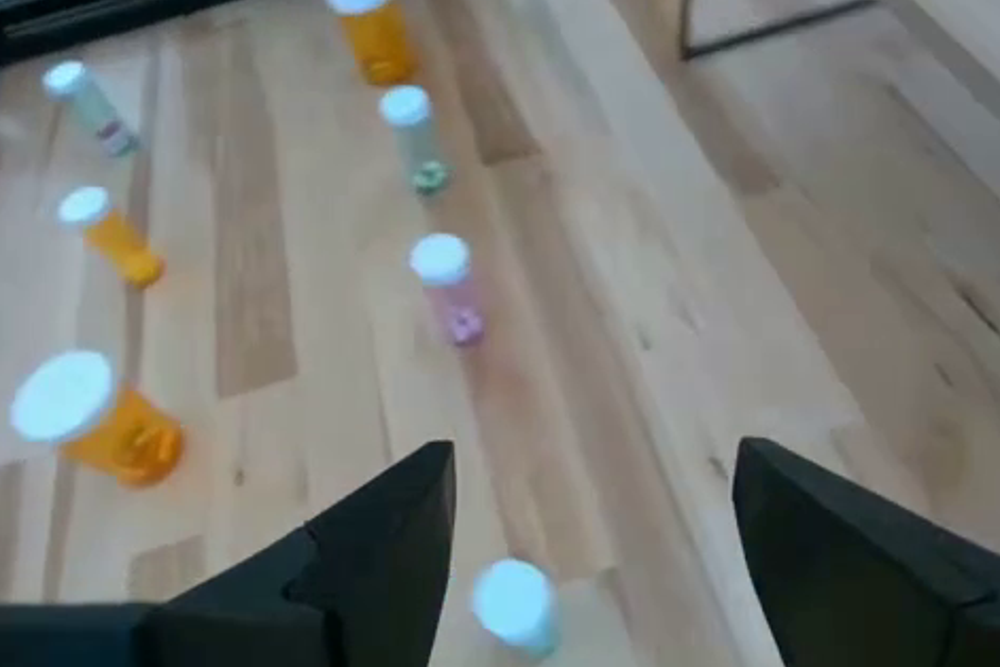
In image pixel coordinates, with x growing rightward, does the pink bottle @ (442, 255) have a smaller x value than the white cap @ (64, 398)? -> no
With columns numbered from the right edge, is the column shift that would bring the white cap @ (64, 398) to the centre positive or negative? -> negative
